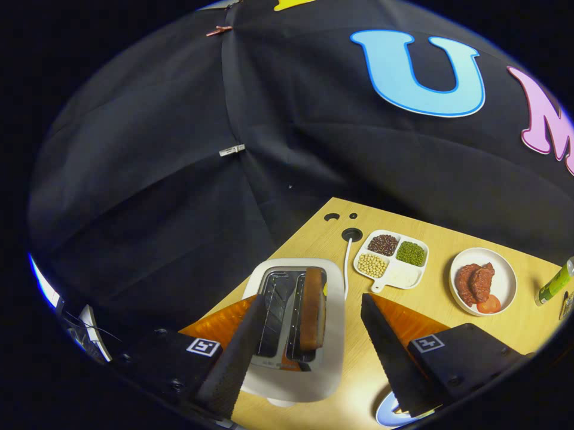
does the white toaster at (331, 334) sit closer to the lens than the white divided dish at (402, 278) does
yep
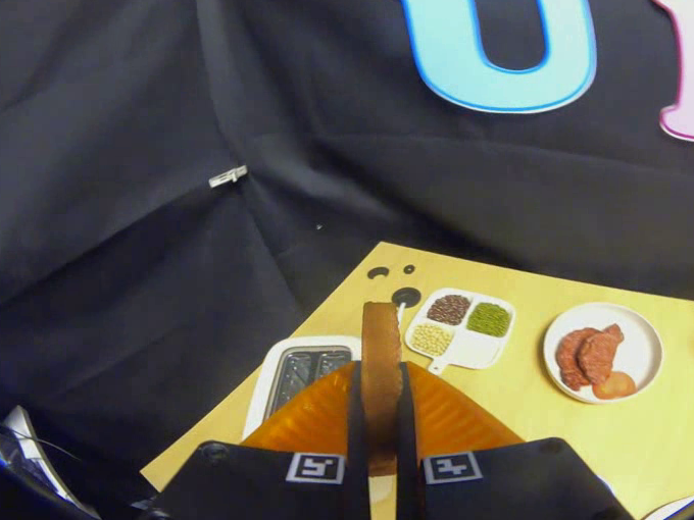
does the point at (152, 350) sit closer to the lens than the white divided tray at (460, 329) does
nope
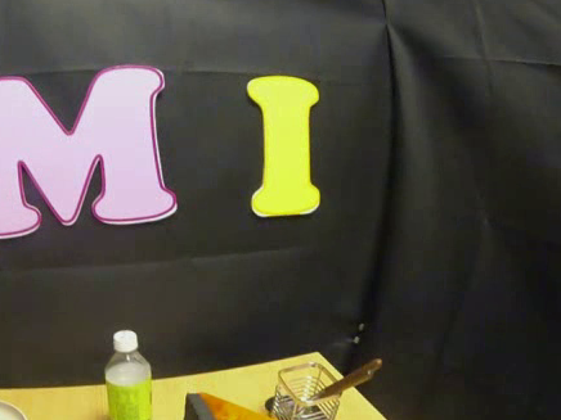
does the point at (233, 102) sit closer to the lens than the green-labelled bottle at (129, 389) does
nope
